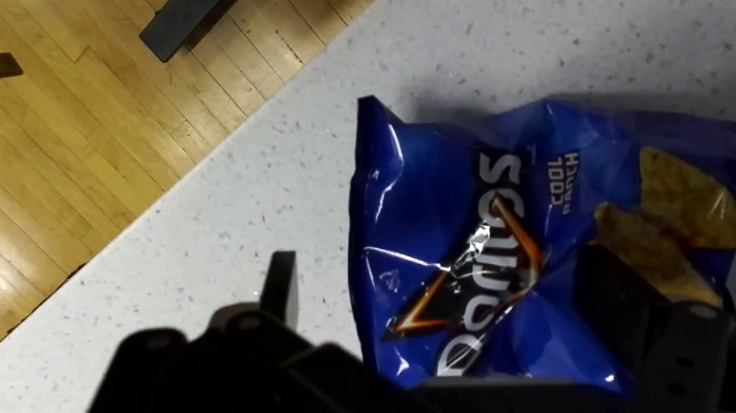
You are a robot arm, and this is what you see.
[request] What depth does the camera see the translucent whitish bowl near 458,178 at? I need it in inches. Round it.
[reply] Can't see any translucent whitish bowl
